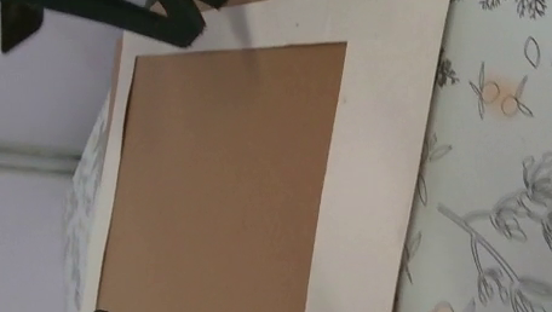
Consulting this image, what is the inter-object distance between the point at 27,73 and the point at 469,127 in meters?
0.552

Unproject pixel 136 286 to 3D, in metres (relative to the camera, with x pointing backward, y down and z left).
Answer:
(-0.409, 0.097, 0.103)

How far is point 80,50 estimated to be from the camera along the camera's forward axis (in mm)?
586

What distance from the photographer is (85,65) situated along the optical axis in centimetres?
60.4

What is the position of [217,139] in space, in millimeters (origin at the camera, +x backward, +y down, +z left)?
(-314, -10, 33)

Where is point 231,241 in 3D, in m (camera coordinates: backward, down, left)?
(-0.285, 0.045, 0.023)

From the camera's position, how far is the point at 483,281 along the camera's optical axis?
0.150 meters

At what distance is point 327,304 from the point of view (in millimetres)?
208

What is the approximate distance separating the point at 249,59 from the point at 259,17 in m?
0.023

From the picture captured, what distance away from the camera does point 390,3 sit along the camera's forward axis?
0.197 meters

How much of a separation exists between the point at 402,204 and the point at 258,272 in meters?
0.102

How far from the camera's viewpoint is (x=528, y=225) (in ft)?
0.456

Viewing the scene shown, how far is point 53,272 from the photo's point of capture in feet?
2.116

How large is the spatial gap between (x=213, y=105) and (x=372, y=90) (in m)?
0.144

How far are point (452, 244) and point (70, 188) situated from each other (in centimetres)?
58.8

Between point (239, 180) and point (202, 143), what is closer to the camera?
point (239, 180)

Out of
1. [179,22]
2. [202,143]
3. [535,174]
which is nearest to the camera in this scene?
[535,174]

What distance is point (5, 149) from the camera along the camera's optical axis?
0.683 metres

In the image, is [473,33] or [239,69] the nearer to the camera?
[473,33]

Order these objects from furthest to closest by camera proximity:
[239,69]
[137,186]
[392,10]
[137,186] → [239,69] → [392,10]

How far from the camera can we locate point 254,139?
0.905 ft

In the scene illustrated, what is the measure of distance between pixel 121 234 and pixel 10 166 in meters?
0.310
